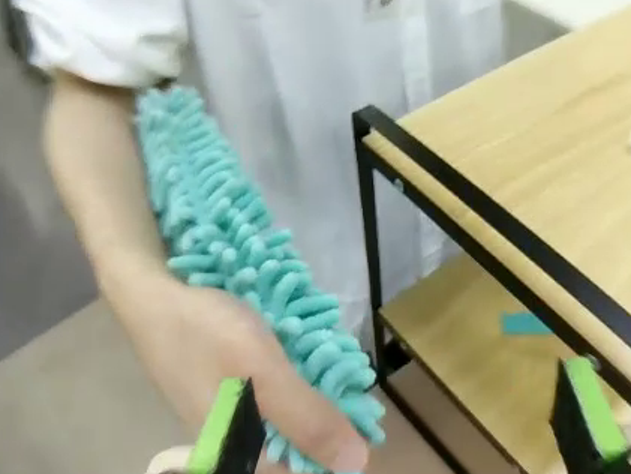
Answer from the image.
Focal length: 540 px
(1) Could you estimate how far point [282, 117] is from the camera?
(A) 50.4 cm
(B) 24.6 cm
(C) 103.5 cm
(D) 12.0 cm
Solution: (A)
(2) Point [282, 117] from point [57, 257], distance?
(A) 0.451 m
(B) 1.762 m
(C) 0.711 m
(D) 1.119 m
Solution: (B)
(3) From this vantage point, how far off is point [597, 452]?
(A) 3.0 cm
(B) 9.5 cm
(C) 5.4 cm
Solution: (B)
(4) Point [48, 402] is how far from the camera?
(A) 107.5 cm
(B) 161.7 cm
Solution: (B)
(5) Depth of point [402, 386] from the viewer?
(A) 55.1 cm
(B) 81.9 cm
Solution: (A)
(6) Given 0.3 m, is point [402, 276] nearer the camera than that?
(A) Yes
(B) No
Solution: (B)
